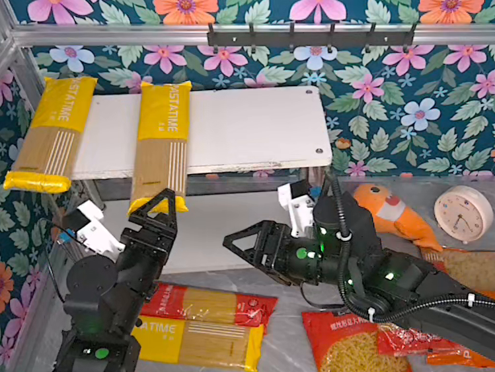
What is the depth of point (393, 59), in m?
1.013
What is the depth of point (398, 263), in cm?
59.2
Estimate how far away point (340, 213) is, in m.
0.545
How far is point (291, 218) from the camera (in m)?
0.679
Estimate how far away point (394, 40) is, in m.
0.940
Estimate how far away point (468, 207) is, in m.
1.047
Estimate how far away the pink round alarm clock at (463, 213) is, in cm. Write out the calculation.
Edge pixels: (441, 191), (485, 235)
True span: about 13.4 cm
Span in pixels = sqrt((485 - 441)^2 + (235 - 191)^2) = 62 px
Focal length: about 480 px
Distance = focal length * true span / span in pixels = 480 * 13.4 / 62 = 103.7 cm
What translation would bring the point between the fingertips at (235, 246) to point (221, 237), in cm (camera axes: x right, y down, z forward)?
-1.8, -1.5, -2.8
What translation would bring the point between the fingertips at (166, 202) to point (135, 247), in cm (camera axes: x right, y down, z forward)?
-2.2, 6.3, -7.8
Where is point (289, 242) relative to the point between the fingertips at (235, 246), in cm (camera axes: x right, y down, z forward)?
8.1, -0.8, -6.4
